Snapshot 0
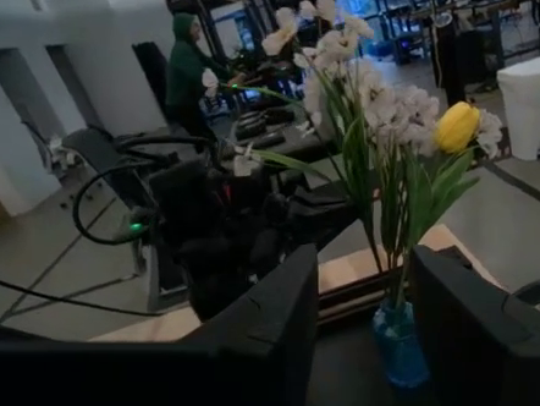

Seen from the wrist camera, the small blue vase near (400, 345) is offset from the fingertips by 7.0cm right.
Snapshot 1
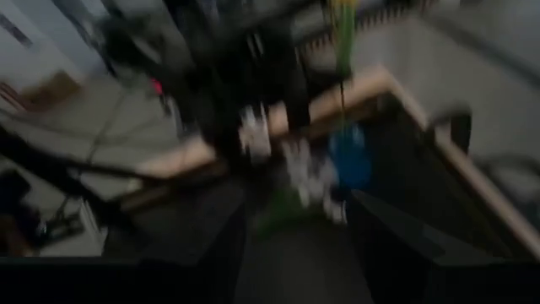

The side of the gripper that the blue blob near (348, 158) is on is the right.
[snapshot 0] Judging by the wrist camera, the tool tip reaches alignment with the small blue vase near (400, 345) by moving down.
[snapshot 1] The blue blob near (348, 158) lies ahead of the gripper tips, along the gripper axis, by 32.7cm.
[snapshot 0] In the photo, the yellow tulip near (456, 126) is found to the right of the gripper.
